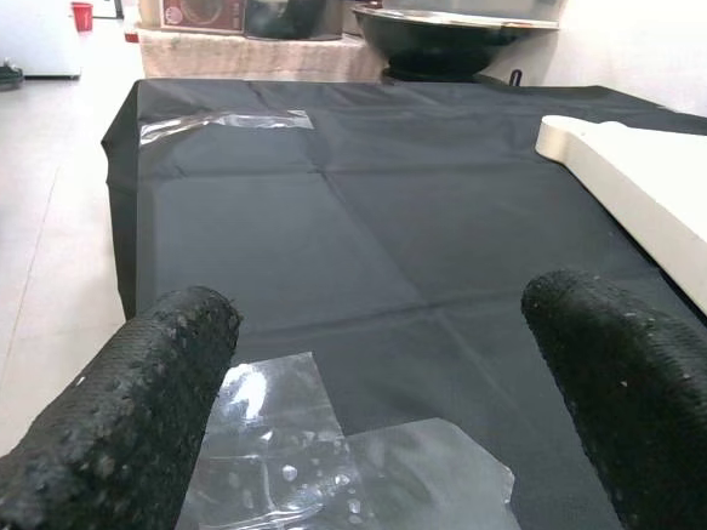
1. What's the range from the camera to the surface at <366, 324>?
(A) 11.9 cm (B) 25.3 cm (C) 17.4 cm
(B) 25.3 cm
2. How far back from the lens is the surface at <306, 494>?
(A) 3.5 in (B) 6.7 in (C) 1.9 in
(B) 6.7 in
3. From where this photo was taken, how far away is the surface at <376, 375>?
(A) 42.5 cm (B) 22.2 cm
(B) 22.2 cm
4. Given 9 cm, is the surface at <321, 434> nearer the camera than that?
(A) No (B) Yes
(A) No
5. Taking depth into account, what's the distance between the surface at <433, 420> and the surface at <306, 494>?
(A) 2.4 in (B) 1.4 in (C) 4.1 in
(A) 2.4 in
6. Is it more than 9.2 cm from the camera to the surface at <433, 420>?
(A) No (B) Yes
(B) Yes
